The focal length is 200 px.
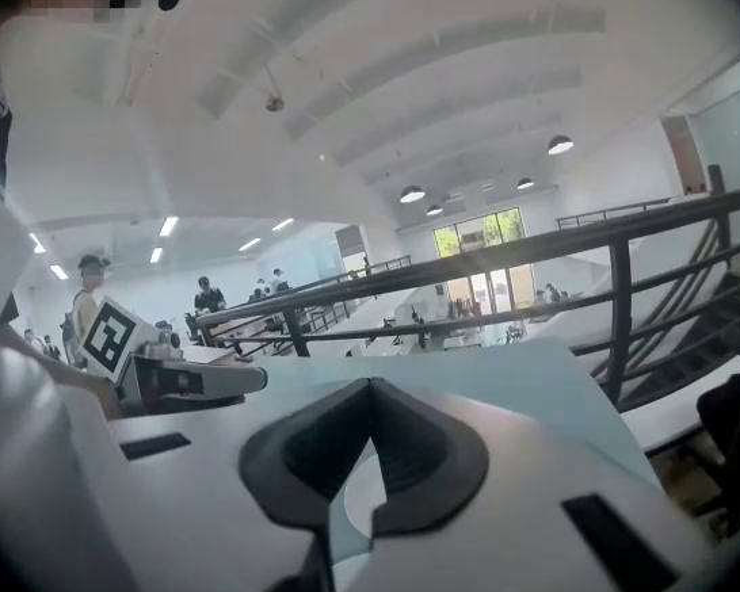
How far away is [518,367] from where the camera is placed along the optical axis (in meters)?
0.40

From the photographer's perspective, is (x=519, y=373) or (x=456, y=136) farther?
(x=456, y=136)

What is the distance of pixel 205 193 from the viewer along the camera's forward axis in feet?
6.82

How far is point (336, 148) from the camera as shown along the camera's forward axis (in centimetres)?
411.5

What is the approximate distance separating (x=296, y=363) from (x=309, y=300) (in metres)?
0.31

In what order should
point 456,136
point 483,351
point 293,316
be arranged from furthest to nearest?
point 456,136
point 293,316
point 483,351

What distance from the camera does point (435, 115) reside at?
3.42 meters

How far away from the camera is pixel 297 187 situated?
3.56 meters

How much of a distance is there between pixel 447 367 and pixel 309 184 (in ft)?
14.59

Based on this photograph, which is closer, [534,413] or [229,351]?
[534,413]

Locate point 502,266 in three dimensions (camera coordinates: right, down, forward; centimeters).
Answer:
(41.5, -8.8, 57.2)

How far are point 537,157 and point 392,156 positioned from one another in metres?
4.67

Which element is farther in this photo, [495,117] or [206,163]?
[495,117]

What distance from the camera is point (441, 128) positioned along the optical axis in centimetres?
376.7

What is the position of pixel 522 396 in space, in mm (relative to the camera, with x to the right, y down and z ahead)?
(289, 197, 321)

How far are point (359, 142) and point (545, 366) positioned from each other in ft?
17.49

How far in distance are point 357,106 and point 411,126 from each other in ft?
4.86

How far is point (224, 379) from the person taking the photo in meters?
0.16

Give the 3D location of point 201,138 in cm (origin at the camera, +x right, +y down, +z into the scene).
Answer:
(-236.3, -212.9, 186.6)

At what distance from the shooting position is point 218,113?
1914 millimetres

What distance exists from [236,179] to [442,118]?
438.3cm

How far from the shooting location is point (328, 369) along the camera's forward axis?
677mm

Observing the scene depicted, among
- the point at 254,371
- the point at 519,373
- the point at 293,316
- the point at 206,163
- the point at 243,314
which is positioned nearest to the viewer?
the point at 254,371
